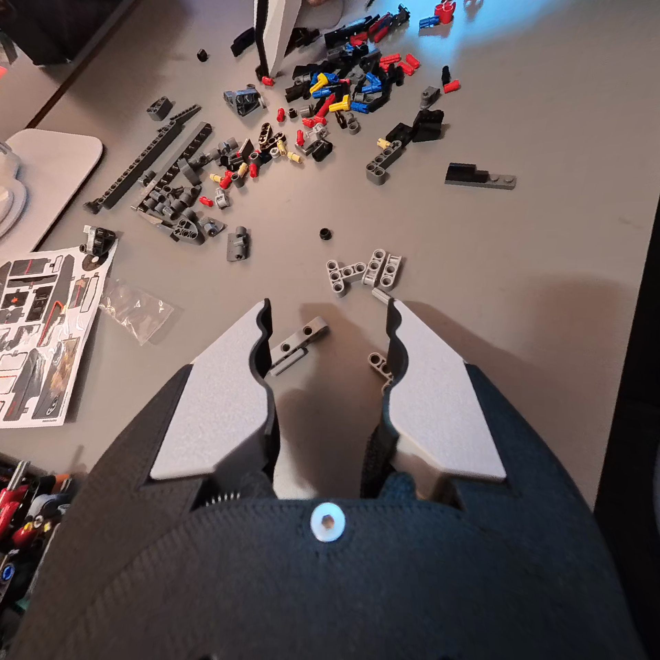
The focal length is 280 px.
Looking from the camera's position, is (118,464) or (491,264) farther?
(491,264)

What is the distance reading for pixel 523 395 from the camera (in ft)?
0.441

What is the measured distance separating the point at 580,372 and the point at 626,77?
0.199 m

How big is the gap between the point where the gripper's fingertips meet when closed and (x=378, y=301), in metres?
0.033

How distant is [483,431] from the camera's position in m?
0.069

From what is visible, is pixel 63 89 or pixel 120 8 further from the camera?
pixel 120 8

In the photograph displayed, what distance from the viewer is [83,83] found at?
33.6 cm

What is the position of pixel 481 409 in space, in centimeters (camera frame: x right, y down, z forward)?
(4.1, 2.2, 7.5)

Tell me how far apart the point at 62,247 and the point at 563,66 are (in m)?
0.417

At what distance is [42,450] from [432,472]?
9.82 inches

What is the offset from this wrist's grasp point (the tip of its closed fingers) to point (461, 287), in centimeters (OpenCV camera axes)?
(7.5, -0.9, 0.6)

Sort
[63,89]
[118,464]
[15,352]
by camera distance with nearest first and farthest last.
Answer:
[118,464] → [15,352] → [63,89]

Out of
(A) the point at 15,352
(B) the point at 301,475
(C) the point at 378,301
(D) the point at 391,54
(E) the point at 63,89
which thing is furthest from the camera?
(E) the point at 63,89

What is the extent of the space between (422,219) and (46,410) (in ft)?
0.920

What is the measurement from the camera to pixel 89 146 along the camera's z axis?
0.927 feet

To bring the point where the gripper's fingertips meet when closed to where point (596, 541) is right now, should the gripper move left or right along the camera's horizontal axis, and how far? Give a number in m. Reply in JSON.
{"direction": "right", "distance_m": 0.048}

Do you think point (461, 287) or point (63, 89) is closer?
point (461, 287)

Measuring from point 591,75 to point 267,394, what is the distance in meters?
0.286

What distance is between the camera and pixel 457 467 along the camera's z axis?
0.062m

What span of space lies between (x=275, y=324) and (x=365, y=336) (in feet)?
0.189

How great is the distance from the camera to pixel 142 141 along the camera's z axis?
0.890 feet

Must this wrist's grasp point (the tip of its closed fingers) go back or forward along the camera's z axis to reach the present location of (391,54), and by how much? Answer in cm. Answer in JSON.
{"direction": "forward", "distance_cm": 8.1}

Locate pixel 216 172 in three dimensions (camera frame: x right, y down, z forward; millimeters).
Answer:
(-96, -134, 235)

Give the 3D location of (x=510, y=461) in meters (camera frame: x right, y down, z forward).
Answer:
(0.041, 0.030, 0.063)

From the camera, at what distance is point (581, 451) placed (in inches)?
4.83

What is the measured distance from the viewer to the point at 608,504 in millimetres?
117

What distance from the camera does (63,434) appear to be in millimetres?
184
